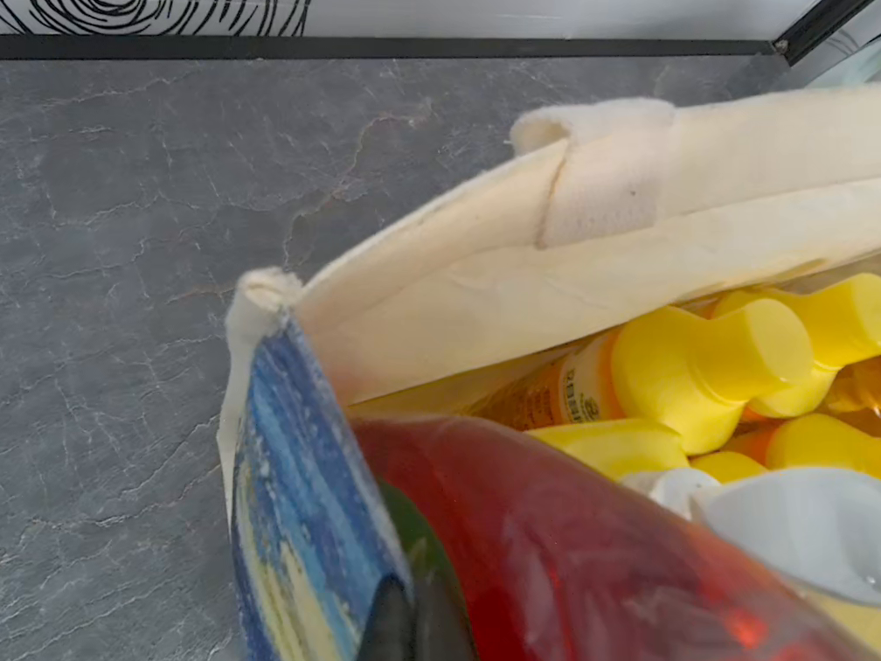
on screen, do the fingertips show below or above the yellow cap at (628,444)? below
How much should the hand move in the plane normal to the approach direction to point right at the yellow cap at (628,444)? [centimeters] 6.9 centimetres right and 4.3 centimetres down
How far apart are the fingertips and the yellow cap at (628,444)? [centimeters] 11.2 centimetres
